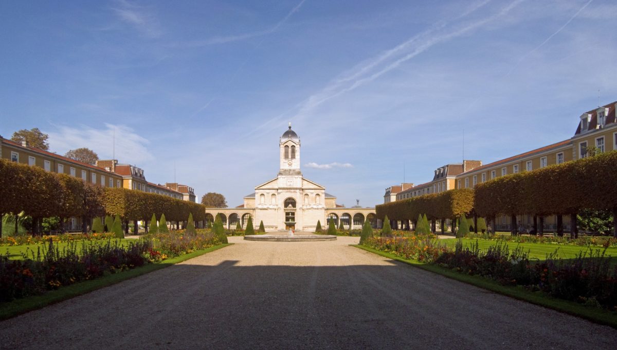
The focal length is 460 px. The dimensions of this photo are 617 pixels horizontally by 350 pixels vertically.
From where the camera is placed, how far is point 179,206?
61.4 metres

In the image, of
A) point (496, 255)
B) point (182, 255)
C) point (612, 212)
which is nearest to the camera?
point (496, 255)

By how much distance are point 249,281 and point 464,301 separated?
5640 millimetres

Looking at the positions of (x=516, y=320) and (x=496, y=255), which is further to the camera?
(x=496, y=255)

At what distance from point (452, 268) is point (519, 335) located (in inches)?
322

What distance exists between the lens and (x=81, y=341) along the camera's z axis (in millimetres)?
6363

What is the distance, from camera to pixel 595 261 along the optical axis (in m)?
12.1

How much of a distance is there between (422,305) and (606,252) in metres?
14.6

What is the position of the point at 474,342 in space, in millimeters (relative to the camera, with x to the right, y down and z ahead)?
(2321, 2328, 6359)

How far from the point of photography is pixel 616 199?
26625 millimetres

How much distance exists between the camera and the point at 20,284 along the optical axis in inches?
363

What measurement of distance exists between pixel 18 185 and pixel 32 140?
37.8m

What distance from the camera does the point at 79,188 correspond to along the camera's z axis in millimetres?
39719

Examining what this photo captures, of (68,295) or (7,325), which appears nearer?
(7,325)

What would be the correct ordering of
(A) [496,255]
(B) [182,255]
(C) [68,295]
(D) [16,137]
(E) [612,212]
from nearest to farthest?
(C) [68,295] → (A) [496,255] → (B) [182,255] → (E) [612,212] → (D) [16,137]

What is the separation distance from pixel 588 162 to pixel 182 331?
3012 centimetres

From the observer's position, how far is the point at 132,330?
6.95 meters

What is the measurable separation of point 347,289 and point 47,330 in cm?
637

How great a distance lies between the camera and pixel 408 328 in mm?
7090

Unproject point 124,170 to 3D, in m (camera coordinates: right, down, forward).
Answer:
(-30.73, -0.73, 76.19)

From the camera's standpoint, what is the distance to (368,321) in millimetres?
7586

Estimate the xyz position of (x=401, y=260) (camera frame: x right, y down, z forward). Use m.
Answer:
(3.78, 3.47, 18.56)

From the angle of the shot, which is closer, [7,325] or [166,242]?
[7,325]
